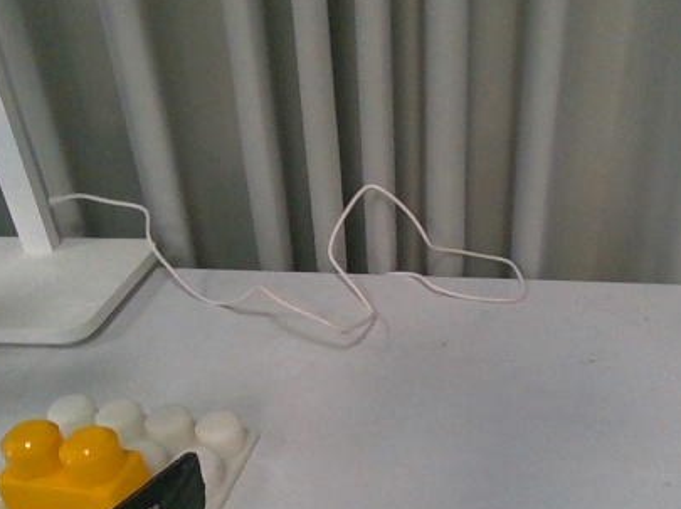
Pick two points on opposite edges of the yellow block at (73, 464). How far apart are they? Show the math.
Actual size ≈ 6.3 cm
Opposite edges: (3, 500), (119, 442)
Apparent size = √((119 − 3)² + (500 − 442)²) = 130 px
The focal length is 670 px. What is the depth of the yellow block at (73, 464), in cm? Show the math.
Distance from the camera = focal length × actual size ÷ apparent size = 670 × 6.3 ÷ 130 = 32.5 cm
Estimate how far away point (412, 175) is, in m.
0.58
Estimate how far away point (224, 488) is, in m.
0.37
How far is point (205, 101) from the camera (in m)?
0.59
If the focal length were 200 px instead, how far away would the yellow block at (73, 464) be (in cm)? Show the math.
Distance from the camera = focal length × actual size ÷ apparent size = 200 × 6.3 ÷ 130 = 9.7 cm
